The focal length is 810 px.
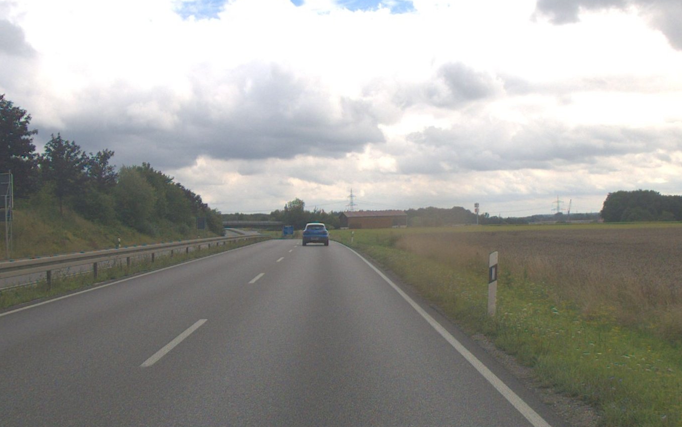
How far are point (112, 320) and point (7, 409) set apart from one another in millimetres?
6074

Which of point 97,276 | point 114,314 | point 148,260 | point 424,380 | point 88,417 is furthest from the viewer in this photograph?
point 148,260

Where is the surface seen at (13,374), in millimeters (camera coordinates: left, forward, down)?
(3354, 8281, 1571)

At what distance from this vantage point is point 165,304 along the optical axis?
14906 mm

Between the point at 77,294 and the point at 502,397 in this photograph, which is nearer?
the point at 502,397

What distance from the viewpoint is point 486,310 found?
1252 centimetres

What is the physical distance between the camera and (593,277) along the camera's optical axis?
17.5 metres

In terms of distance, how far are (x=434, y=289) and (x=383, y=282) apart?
3664 mm

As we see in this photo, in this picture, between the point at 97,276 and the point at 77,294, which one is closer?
the point at 77,294

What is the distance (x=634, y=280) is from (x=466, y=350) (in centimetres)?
813

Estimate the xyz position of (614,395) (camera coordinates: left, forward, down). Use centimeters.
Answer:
(-235, 689, 149)

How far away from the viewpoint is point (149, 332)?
36.5 feet

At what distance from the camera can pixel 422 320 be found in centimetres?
1239

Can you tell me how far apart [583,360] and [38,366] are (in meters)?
5.72

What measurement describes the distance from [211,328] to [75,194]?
6794 cm

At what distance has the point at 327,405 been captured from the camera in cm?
666

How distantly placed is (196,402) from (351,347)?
3.26m

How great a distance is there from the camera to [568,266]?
70.5 ft

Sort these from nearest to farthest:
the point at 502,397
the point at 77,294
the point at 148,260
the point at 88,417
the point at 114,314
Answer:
the point at 88,417 → the point at 502,397 → the point at 114,314 → the point at 77,294 → the point at 148,260

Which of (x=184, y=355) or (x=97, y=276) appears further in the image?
(x=97, y=276)

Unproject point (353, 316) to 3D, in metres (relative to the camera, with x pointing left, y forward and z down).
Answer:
(-0.20, 12.94, 1.58)

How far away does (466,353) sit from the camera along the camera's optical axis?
9297 millimetres

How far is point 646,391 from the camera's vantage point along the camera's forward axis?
694cm
